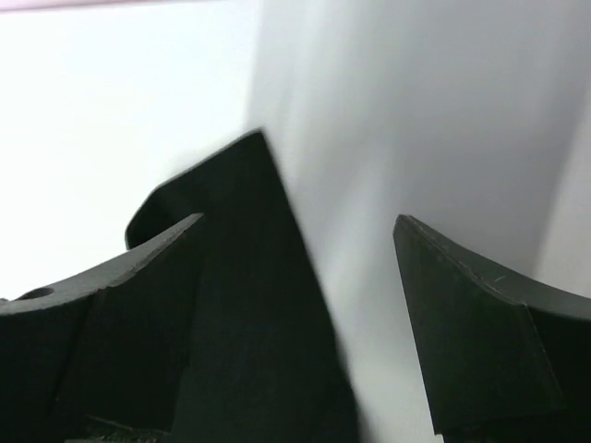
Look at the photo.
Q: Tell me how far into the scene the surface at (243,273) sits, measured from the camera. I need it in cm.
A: Maybe 17.8 centimeters.
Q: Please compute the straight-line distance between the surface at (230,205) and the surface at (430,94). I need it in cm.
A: About 10.4 centimeters, straight-line.
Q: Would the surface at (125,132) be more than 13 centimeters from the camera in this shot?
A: Yes.
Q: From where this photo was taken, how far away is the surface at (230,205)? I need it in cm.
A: The surface at (230,205) sits about 18.2 centimeters away.
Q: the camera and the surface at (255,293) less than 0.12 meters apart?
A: No.
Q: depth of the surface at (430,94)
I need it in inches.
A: The surface at (430,94) sits about 5.6 inches away.
